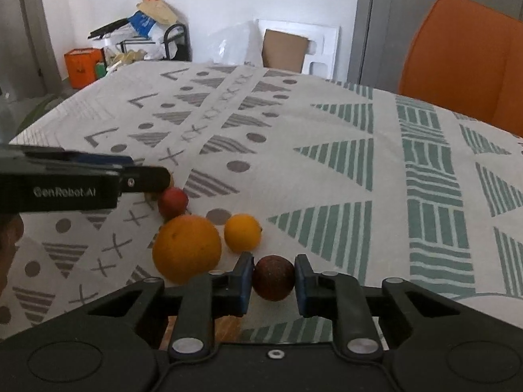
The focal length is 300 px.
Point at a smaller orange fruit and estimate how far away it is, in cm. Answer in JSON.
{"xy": [242, 233], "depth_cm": 18.4}
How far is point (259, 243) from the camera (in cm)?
19.5
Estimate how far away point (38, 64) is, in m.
1.915
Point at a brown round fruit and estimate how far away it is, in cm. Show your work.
Pixel: (272, 278)
Endpoints: (273, 255), (273, 301)
Span in pixels = 301 - 255 = 46 px
Physical span ≈ 2.0 cm
Distance from the camera = focal length · physical span / span in pixels = 300 · 2.0 / 46 = 13.0 cm
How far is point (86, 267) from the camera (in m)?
0.177
